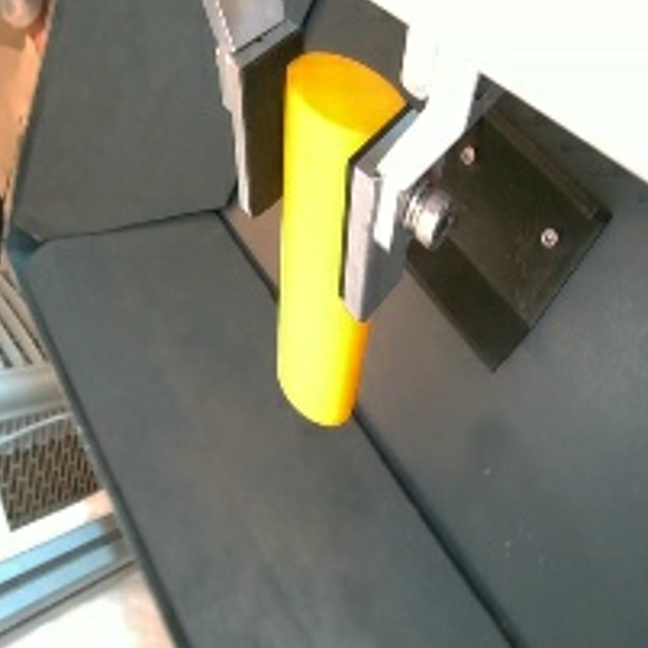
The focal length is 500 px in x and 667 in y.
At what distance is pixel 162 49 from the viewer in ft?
1.56

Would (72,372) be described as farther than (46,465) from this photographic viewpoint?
No

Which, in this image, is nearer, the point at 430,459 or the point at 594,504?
the point at 594,504

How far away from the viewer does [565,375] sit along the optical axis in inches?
14.59

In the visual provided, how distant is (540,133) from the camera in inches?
14.61

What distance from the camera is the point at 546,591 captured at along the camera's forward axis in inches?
15.18

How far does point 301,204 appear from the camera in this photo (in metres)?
0.14

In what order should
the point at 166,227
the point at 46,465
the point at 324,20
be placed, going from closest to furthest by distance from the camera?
the point at 324,20, the point at 166,227, the point at 46,465

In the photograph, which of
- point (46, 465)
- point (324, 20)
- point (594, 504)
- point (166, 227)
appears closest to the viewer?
point (594, 504)

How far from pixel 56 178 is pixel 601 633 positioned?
58.4cm

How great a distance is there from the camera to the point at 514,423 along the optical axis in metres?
0.39

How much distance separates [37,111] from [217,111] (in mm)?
186

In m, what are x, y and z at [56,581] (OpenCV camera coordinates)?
(-0.236, 0.171, 0.425)

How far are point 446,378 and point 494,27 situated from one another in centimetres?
37.0

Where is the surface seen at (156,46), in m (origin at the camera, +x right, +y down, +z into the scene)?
(-0.161, -0.200, 0.475)

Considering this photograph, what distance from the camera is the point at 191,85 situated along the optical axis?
49.0cm

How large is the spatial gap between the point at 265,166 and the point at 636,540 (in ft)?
1.12

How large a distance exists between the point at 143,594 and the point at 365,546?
23.8 cm

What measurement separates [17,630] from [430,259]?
1.365ft

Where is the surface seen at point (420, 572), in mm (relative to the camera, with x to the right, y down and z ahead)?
(79, 152, 414)

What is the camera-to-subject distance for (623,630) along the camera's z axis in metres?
0.36

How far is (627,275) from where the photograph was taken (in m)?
0.35

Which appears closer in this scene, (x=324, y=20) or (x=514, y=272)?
(x=514, y=272)
